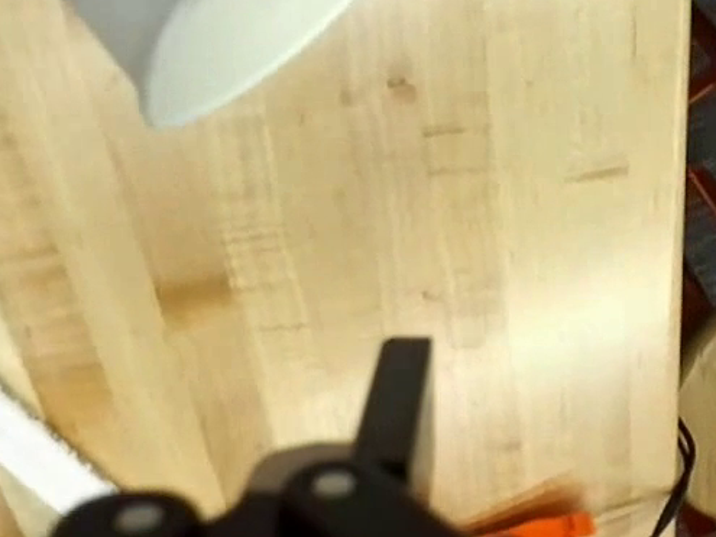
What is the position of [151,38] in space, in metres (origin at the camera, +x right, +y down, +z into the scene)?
(-0.033, -0.038, 0.182)

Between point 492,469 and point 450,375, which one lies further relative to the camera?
point 492,469

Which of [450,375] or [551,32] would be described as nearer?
[551,32]

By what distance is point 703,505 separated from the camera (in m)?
1.011

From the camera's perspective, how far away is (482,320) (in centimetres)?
43.4

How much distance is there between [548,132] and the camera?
0.389 metres

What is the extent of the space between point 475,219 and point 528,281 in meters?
0.040

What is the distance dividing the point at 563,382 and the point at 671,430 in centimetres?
7.0

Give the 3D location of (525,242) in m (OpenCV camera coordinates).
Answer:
(0.066, -0.010, 0.416)

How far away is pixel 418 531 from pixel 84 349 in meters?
0.328

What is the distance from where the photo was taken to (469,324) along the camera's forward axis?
1.427ft

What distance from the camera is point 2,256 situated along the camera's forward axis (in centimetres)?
39.0

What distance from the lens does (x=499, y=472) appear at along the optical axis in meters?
0.484

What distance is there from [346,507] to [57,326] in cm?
31.6

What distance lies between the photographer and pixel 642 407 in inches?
18.74

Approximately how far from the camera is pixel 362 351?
434mm

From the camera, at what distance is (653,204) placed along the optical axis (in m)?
0.413

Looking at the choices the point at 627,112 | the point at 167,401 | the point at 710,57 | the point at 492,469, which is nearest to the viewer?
the point at 627,112

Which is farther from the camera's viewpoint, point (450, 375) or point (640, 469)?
point (640, 469)

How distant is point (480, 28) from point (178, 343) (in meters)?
0.166

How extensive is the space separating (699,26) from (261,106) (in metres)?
1.179

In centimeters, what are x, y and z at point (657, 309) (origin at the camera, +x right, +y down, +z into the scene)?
(12.9, 1.8, 44.5)

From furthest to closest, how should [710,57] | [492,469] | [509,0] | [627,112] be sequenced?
[710,57], [492,469], [627,112], [509,0]
